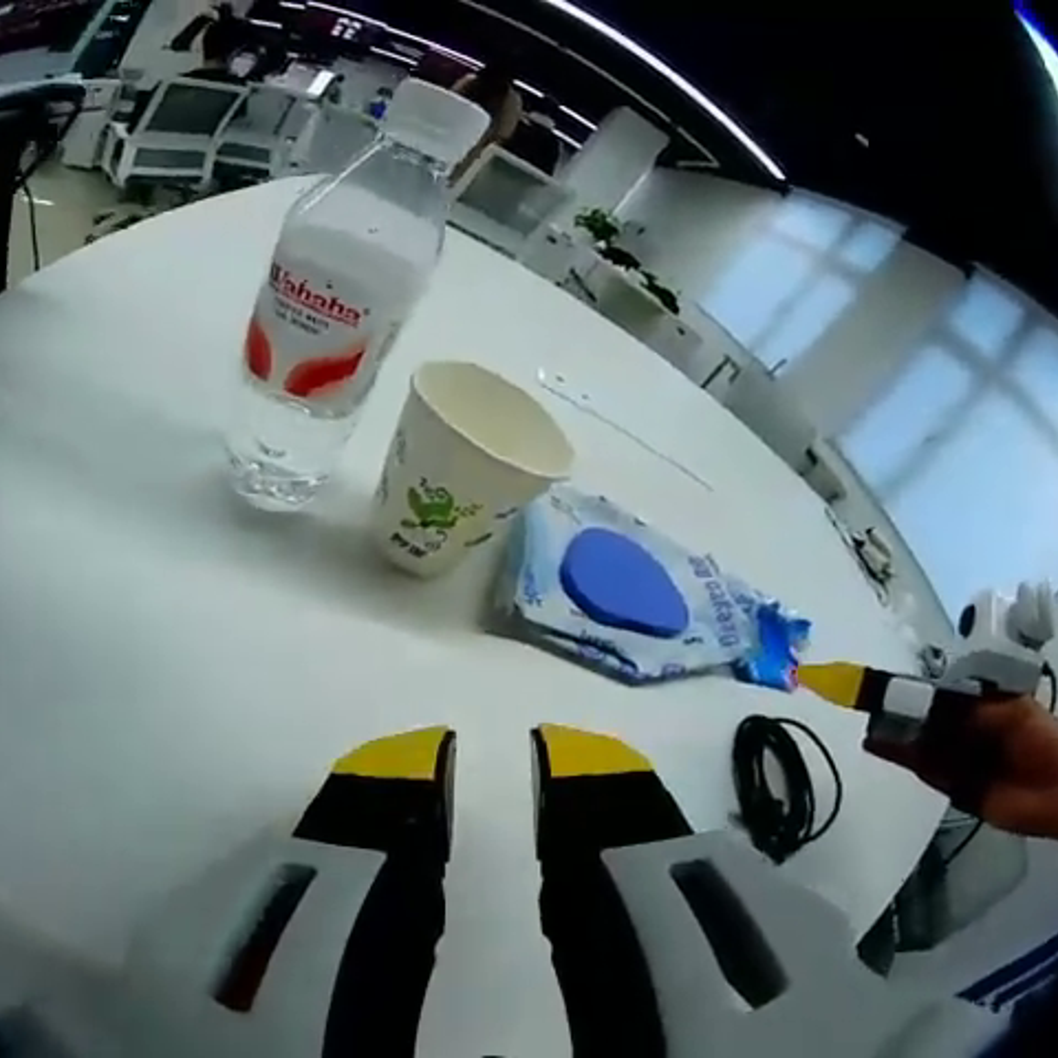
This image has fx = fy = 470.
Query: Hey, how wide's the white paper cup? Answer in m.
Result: 0.060 meters
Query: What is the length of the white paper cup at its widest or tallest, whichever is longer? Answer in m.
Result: 0.089 meters
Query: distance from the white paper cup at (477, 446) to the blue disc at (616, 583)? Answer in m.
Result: 0.158 meters
